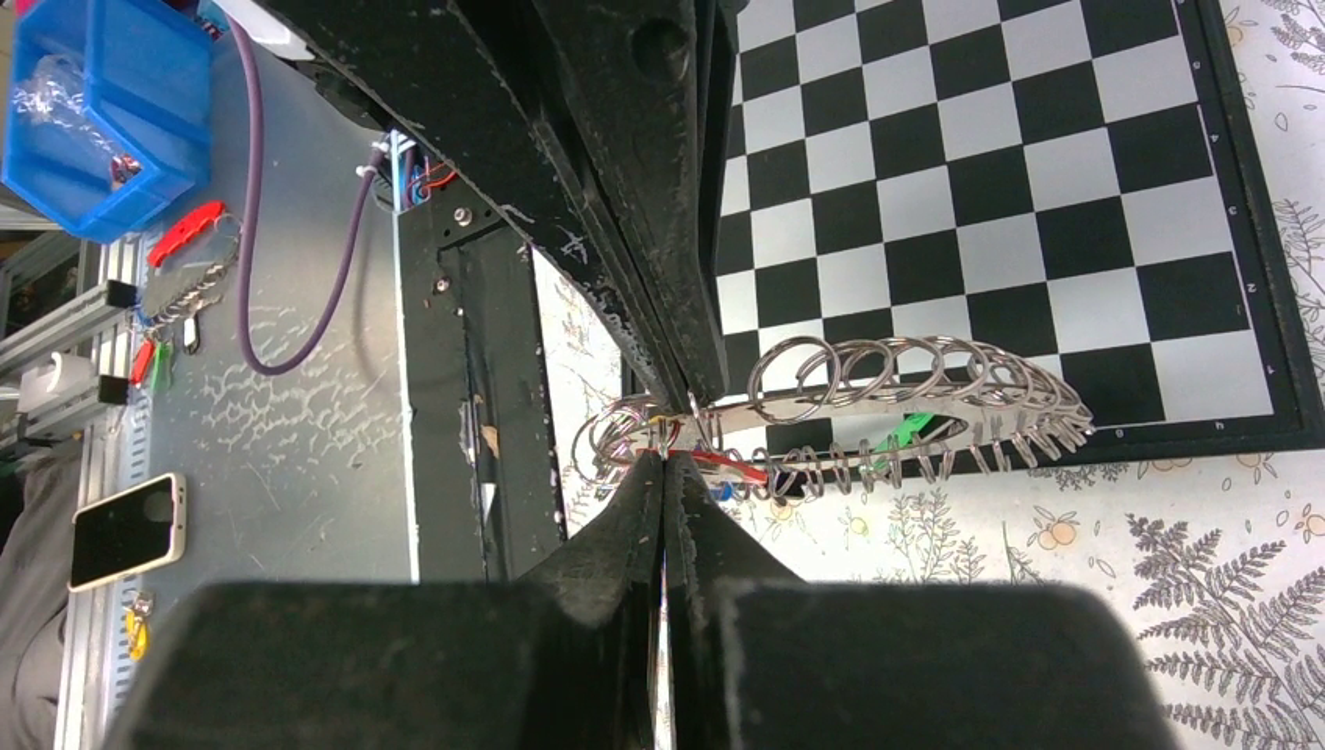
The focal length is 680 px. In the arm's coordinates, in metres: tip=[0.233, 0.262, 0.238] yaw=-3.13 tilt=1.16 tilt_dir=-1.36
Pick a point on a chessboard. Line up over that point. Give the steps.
Chessboard: pixel (996, 183)
Spot straight below the gripper: (862, 513)
Error right in the picture ≈ 0.082 m
Error up in the picture ≈ 0.158 m
Picture right, in the arm's axes = (cos(yaw), sin(yaw)) = (cos(-3.13), sin(-3.13)) = (-1.000, -0.012)
Picture up, in the arm's axes = (-sin(yaw), cos(yaw)) = (0.012, -1.000)
Move = error right × picture right + error up × picture up = 0.082 × (-1.000, -0.012) + 0.158 × (0.012, -1.000) = (-0.080, -0.159) m
Target = tip + move = (0.233, 0.262) + (-0.080, -0.159) = (0.153, 0.103) m
Length of the move = √((-0.080)² + (-0.159)²) = 0.178 m
Lined up before the move (within 0.02 m)? 0.178 ≥ 0.02, so no
